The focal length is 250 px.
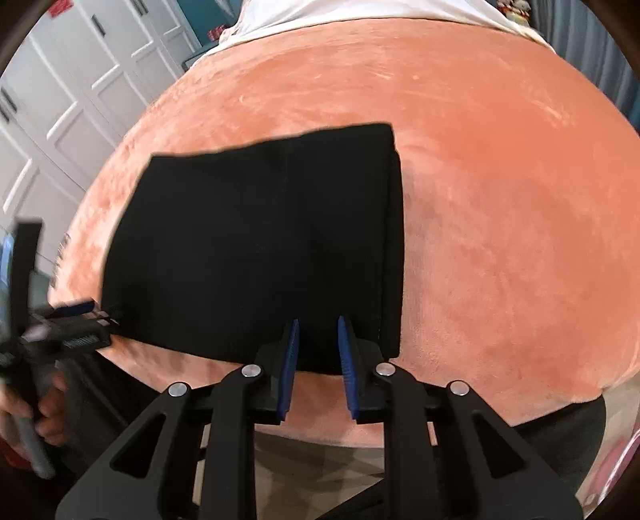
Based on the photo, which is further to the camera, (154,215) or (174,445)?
(154,215)

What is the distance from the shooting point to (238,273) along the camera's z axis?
165mm

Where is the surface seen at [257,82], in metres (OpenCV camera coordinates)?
(-0.127, -0.361, 0.397)

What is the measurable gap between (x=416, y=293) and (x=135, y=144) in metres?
0.681

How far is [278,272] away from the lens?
0.157 m

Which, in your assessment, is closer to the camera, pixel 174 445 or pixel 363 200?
pixel 174 445

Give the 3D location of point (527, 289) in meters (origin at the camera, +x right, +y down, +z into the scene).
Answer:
(0.163, 0.023, 0.142)

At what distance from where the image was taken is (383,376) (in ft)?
0.250

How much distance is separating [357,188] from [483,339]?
13.8cm

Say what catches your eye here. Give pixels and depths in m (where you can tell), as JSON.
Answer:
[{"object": "white sheet", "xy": [360, 12]}, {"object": "pants", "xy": [256, 248], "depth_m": 0.167}]

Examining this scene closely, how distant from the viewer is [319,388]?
153 mm

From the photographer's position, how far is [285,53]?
472 millimetres

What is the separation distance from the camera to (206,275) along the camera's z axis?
0.171 metres

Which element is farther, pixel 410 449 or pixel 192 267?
pixel 192 267

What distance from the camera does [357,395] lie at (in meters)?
0.072

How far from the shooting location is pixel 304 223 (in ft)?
0.533

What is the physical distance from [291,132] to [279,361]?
0.894ft

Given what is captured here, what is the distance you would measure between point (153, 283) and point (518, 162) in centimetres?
38.3
